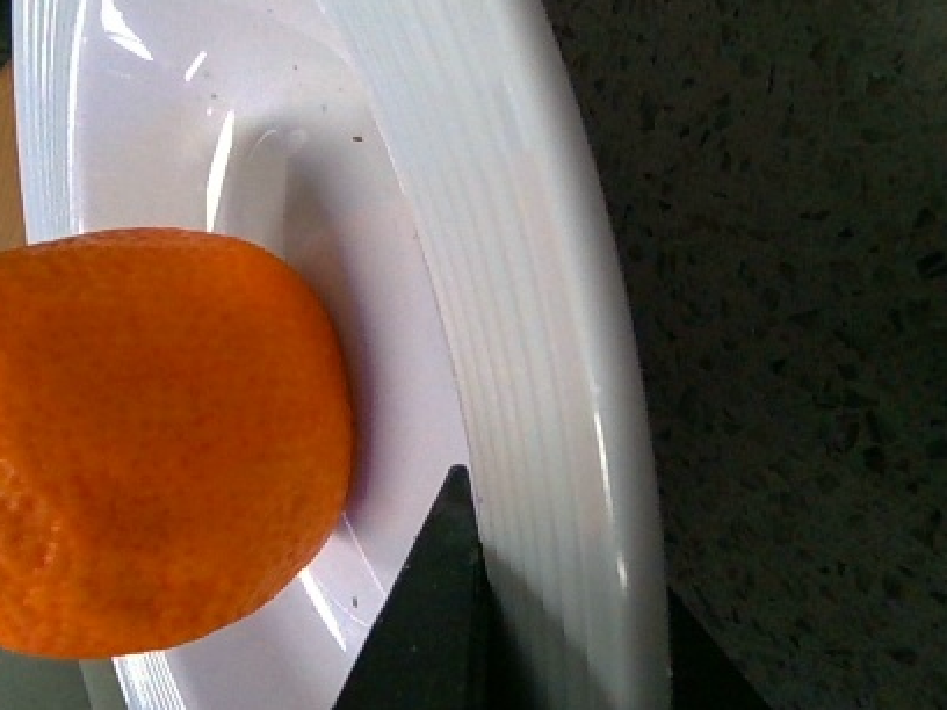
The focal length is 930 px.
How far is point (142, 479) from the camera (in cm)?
12.1
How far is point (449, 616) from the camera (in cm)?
7.6
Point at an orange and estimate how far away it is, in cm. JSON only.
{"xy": [126, 400], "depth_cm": 12.3}
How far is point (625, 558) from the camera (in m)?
0.061
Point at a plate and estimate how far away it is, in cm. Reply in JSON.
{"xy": [286, 47], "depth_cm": 14.4}
